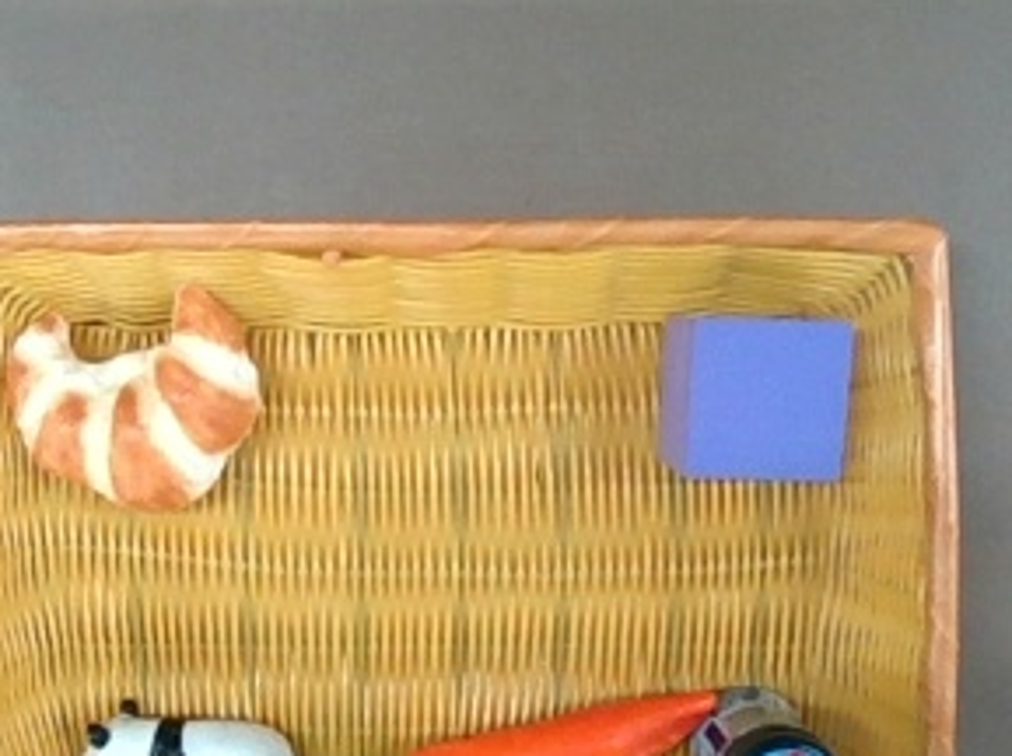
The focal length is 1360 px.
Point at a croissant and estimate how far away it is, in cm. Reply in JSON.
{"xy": [138, 400], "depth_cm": 53.2}
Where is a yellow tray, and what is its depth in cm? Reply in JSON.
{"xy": [425, 239], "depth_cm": 51.3}
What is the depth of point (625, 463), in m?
0.579
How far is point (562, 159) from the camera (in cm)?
56.6
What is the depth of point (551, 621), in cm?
58.7
